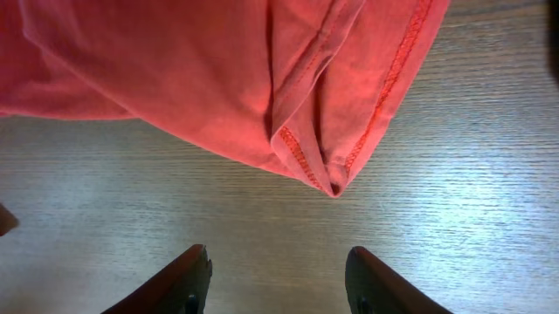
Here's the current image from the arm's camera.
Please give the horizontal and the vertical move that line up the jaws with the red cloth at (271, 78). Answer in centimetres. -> The offset is 0.4 centimeters left and 4.5 centimeters up.
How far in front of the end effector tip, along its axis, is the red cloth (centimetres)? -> Something like 8.7 centimeters.
